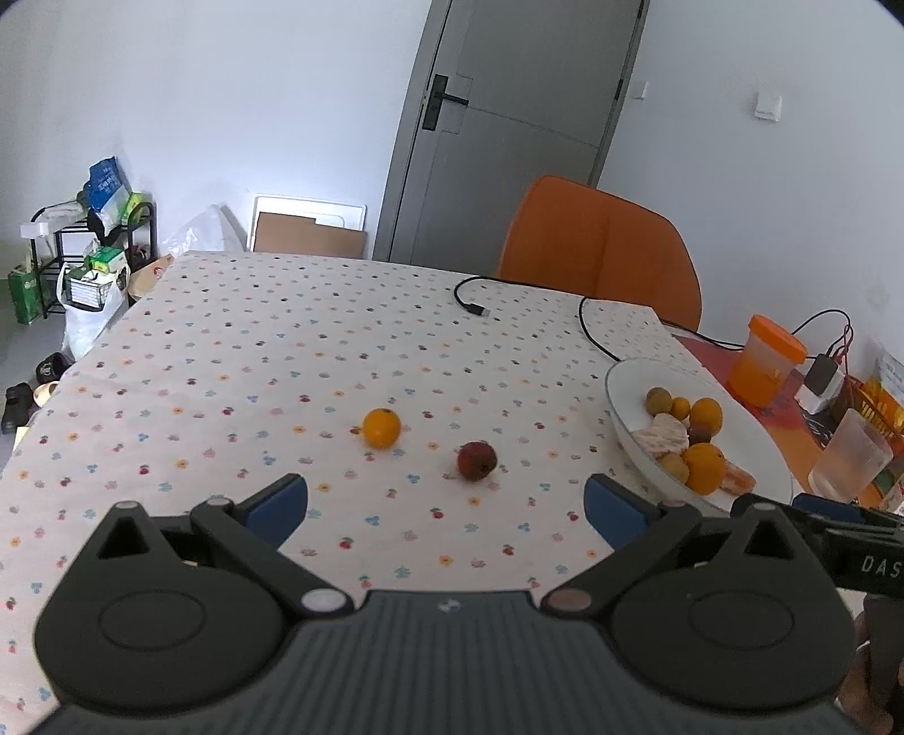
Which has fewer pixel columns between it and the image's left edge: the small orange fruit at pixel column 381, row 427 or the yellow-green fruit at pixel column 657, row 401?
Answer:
the small orange fruit
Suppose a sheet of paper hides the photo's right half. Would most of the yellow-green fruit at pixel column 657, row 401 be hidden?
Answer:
yes
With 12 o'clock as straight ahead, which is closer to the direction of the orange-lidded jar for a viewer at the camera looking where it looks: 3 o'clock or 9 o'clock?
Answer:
3 o'clock
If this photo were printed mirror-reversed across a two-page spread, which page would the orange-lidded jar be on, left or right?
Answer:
left
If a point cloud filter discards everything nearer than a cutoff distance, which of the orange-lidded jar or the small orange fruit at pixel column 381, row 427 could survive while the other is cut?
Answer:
the orange-lidded jar
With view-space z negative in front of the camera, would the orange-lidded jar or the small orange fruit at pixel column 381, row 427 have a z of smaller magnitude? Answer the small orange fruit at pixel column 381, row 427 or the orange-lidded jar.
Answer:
the small orange fruit
